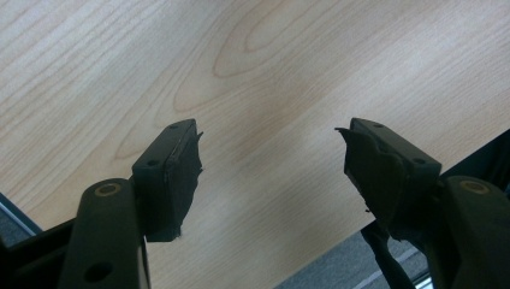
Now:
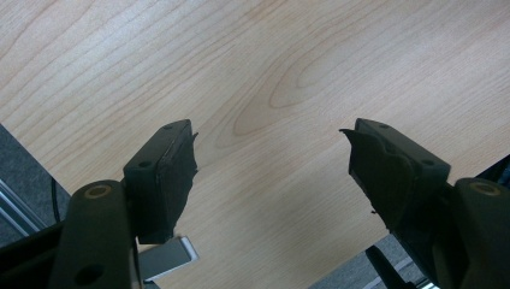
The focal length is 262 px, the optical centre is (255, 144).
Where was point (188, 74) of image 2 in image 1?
[116, 40]
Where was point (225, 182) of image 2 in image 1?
hidden
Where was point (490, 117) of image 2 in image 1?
[488, 80]
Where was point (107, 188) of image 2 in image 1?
on the gripper
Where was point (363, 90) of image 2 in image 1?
[329, 52]
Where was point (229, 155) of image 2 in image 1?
hidden
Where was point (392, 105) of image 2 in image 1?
[365, 69]
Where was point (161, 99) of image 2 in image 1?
[88, 72]
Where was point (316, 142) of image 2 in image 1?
[275, 118]
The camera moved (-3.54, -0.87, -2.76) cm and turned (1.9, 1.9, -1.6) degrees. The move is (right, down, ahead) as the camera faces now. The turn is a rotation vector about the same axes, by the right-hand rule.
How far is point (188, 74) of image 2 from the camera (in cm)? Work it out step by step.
Match in image 1: (116, 40)
Lens distortion: small
Without the rotation = (116, 40) rotated by (-1.9, -1.9, 1.6) degrees = (109, 44)
Disparity in x = 109 − 188 = -79 px
Pixels from centre = 109 − 255 = -146 px
Depth = (focal length × move right − pixels from centre × move ahead) ÷ disparity = (262 × (-3.54) − (-146) × (-2.76)) ÷ (-79) = (-927.48 − 402.96) ÷ (-79) = -1330.44 ÷ (-79) = 16.8 cm
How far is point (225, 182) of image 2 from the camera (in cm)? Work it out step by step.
Match in image 1: hidden, so can't triangulate
Depth ≈ 18.2 cm
